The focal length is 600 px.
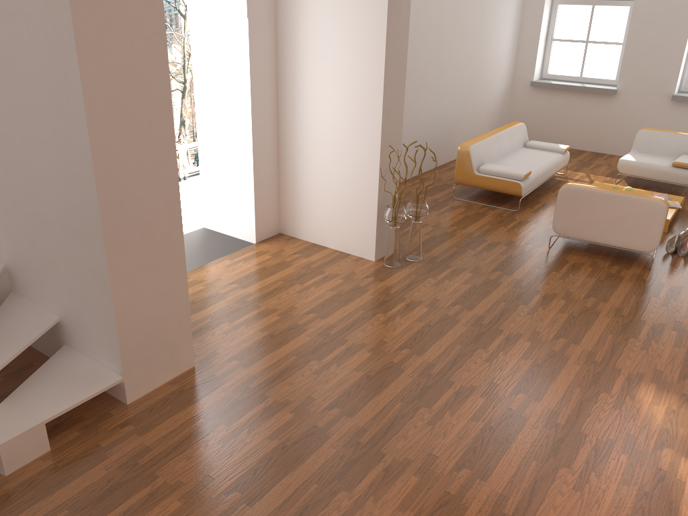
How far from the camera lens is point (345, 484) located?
2.88m

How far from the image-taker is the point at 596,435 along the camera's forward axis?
326 centimetres

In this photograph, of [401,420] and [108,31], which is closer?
[108,31]

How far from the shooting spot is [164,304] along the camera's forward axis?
3434 mm

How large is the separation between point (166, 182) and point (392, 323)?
6.33ft

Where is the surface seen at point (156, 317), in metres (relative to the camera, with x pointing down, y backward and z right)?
(0.34, -3.40, -1.07)

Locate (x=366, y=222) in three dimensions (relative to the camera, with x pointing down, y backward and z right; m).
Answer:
(-0.32, -5.27, 0.20)

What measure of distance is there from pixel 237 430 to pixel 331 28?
328 cm

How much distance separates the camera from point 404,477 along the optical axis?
9.62 feet

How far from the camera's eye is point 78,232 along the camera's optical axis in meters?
3.11

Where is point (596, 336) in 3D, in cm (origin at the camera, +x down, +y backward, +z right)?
(56, -423, 179)

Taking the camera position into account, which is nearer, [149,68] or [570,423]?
[149,68]

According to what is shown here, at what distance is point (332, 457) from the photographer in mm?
3044

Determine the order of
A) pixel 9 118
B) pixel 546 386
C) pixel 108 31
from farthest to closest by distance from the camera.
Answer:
pixel 546 386 > pixel 9 118 > pixel 108 31

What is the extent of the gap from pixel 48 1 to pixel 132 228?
1.11 meters

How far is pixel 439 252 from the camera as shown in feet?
18.3

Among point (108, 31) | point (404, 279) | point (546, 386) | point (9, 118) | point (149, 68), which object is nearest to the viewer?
point (108, 31)

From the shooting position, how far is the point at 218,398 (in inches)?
136

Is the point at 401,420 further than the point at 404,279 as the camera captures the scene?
No

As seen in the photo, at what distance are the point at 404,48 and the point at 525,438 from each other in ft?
10.4

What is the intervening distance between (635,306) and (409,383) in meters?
2.18

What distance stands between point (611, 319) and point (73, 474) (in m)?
3.73

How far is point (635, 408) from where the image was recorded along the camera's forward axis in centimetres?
348
